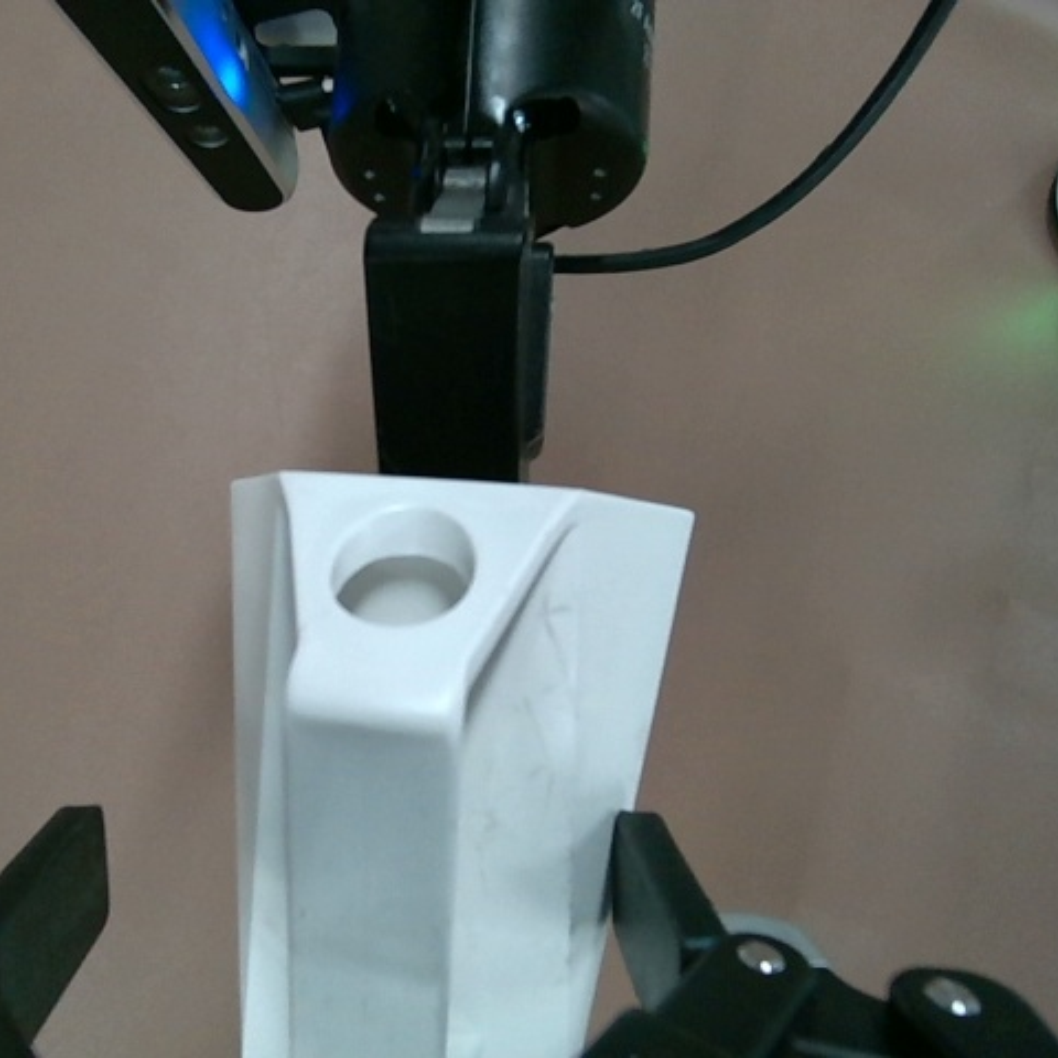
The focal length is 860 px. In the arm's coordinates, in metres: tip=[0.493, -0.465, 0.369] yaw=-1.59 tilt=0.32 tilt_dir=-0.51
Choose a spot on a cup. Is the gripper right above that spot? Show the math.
Cup: at (448, 772)
Spot straight below the gripper: (356, 861)
Error right in the picture ≈ 0.009 m
Error up in the picture ≈ 0.020 m
Picture right, in the arm's axes = (cos(yaw), sin(yaw)) = (cos(-1.59), sin(-1.59)) = (-0.019, -1.000)
Picture up, in the arm's axes = (-sin(yaw), cos(yaw)) = (1.000, -0.019)
Move = error right × picture right + error up × picture up = 0.009 × (-0.019, -1.000) + 0.020 × (1.000, -0.019) = (0.020, -0.009) m
New position = tip + move = (0.493, -0.465) + (0.020, -0.009) = (0.513, -0.474) m
Distance to move = √(0.020² + (-0.009)²) = 0.022 m
Lined up (within 0.02 m)? 0.022 ≥ 0.02, so no
